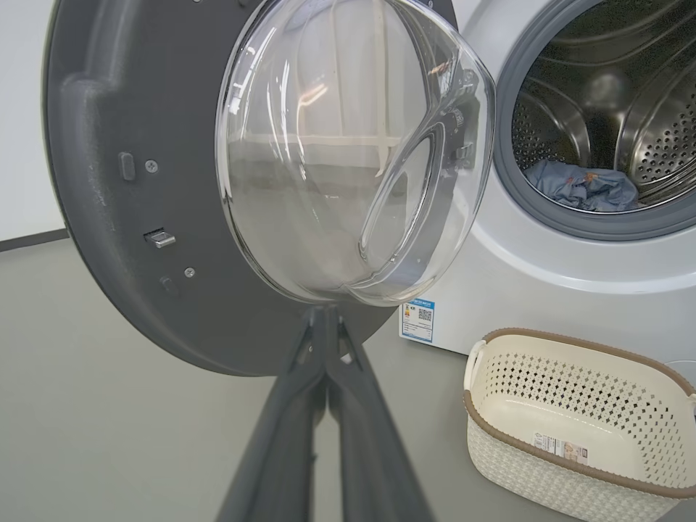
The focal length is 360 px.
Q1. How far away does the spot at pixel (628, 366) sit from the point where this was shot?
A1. Around 51.2 centimetres

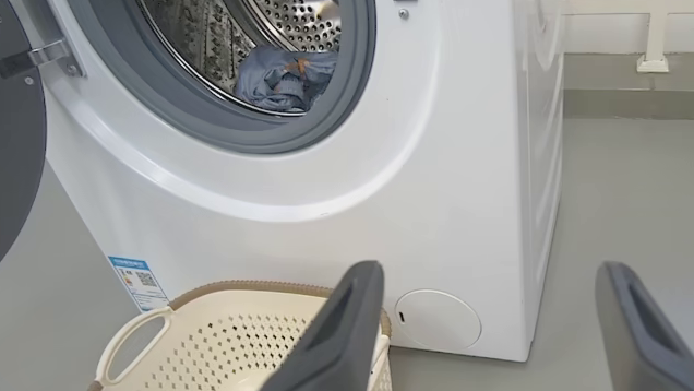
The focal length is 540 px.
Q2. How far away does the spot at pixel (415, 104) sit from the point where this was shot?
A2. Around 47.6 centimetres

